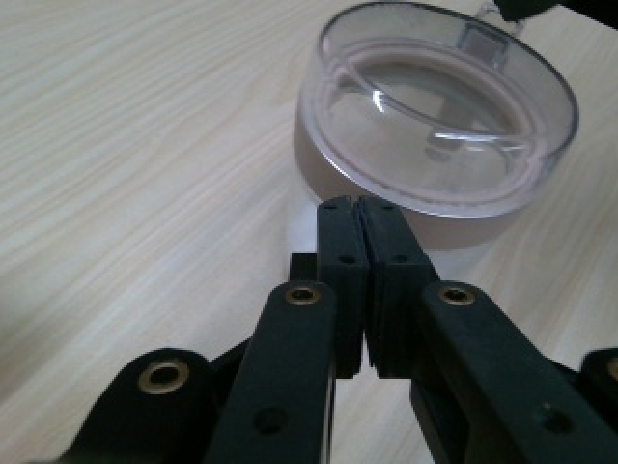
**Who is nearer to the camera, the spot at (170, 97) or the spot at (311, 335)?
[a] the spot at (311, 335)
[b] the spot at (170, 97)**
a

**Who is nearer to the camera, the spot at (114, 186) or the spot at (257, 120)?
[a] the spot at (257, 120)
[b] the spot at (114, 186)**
b

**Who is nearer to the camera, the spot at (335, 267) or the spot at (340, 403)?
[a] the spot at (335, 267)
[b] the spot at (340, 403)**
a

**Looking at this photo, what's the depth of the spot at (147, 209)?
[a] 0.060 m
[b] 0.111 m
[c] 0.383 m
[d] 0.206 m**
d

